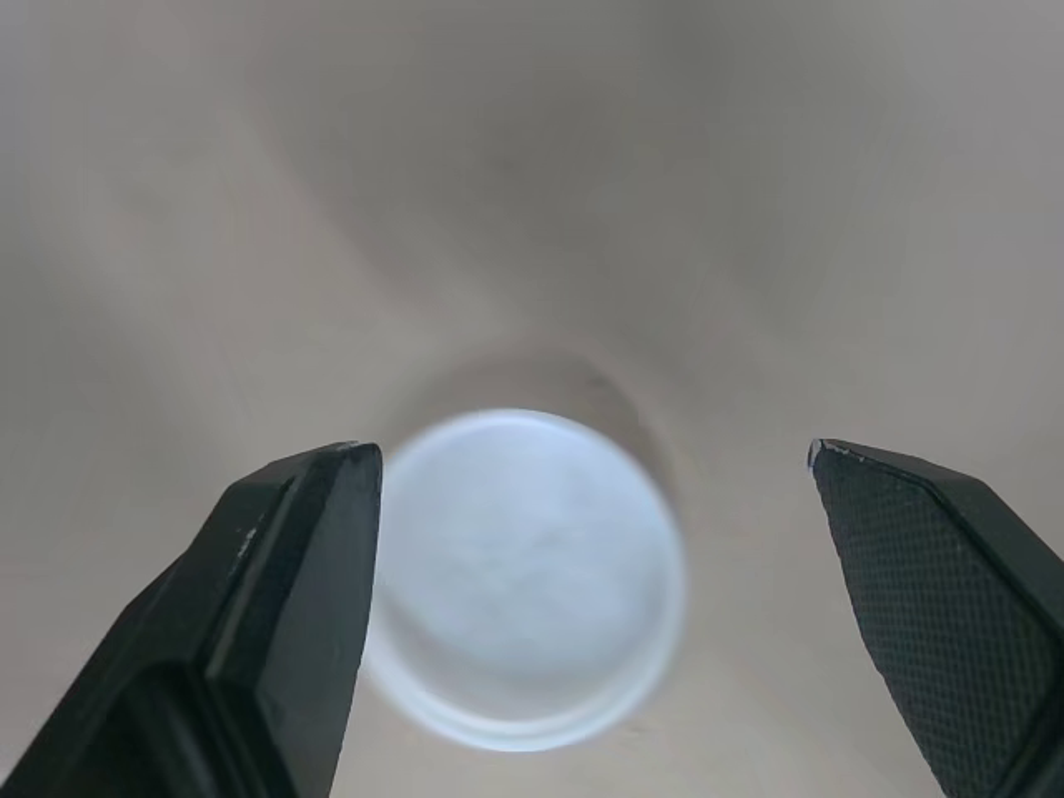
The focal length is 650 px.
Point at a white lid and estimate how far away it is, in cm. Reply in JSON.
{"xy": [522, 574], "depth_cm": 13.1}
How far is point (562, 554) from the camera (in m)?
0.131
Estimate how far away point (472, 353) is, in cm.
14.0
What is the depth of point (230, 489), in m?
0.072
